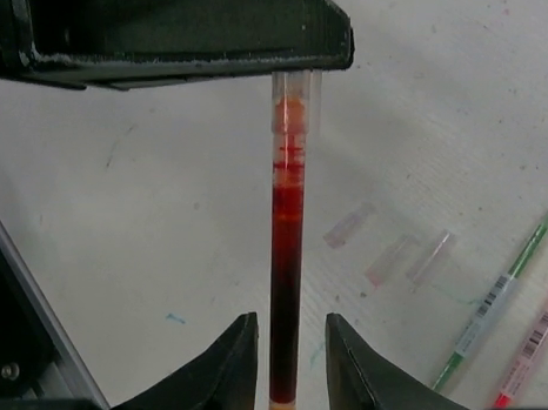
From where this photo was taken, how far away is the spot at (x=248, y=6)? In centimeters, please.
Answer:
Its depth is about 12 cm.
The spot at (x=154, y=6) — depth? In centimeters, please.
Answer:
Looks like 13 cm.
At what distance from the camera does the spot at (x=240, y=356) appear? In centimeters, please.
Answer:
Its depth is about 10 cm.
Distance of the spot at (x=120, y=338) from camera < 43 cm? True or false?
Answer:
true
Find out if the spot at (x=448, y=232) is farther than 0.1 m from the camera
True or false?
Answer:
true
